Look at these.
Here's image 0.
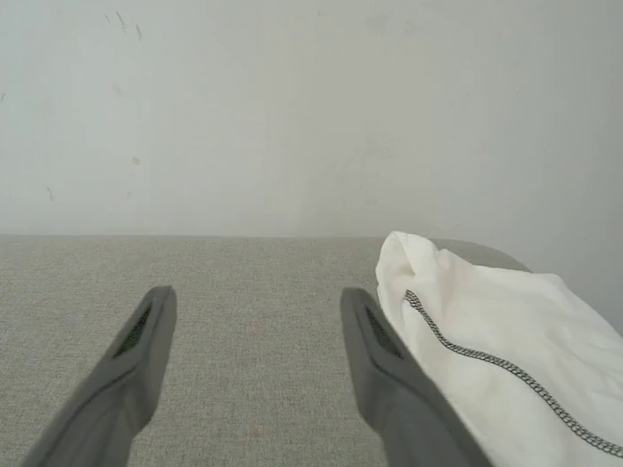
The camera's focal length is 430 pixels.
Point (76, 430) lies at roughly 6.5 cm from the camera.
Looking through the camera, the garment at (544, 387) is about 24.3 cm away.
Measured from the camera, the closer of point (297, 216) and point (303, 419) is point (303, 419).
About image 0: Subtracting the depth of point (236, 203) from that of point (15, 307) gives -27.8 cm.
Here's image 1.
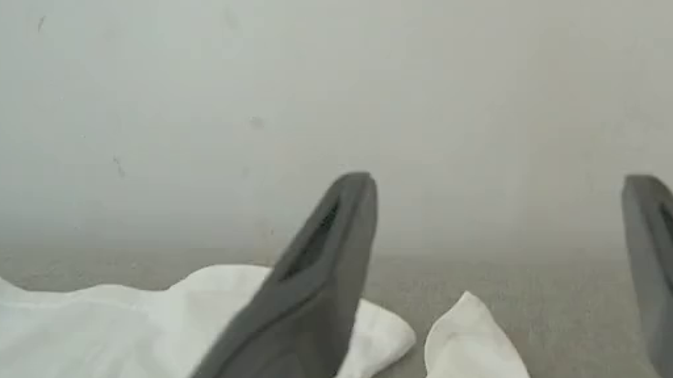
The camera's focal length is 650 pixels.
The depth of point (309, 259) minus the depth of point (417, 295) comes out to -31.5 cm.
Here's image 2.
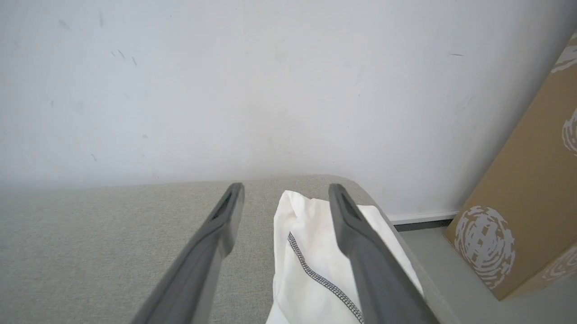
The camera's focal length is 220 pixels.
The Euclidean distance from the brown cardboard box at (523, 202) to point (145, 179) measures 92.3 cm.
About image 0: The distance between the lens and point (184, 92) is 50.2 cm.
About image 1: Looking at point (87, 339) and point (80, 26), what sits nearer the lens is point (87, 339).
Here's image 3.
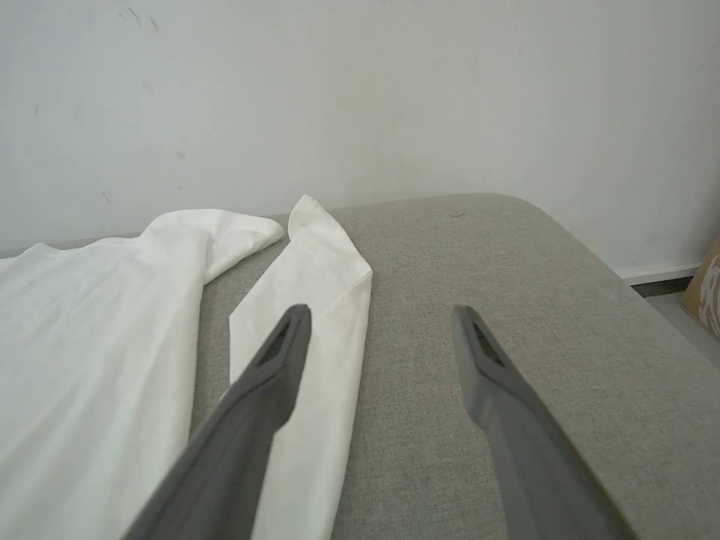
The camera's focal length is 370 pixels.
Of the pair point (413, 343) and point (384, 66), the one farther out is point (384, 66).
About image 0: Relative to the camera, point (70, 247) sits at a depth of 39.1 cm.
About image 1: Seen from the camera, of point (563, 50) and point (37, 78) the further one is point (37, 78).
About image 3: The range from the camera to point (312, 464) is 18.7 cm.
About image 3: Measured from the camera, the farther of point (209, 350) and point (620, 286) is point (620, 286).
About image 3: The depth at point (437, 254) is 33.0 cm.
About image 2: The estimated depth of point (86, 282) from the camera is 23.3 cm.
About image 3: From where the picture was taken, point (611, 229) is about 64.4 cm away.
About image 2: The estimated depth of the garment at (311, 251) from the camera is 26.1 cm.
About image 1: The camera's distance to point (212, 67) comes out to 52.9 cm.
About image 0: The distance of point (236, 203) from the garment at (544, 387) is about 42.2 cm.
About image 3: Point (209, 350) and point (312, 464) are 11.0 cm apart.
